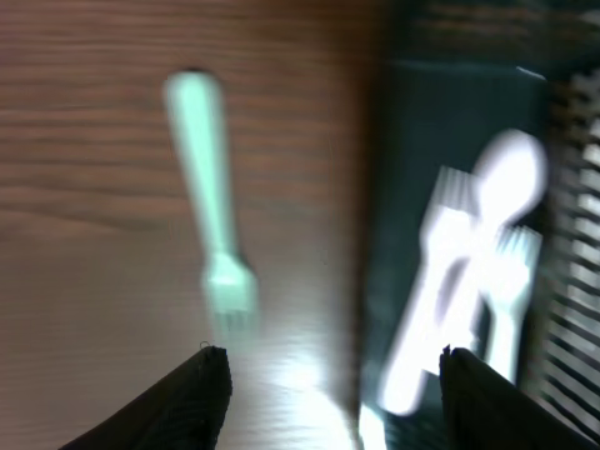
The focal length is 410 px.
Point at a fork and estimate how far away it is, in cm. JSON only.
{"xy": [193, 88], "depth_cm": 22.1}
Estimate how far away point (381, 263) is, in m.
0.25
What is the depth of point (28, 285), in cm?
23.3
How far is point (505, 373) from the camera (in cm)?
27.0
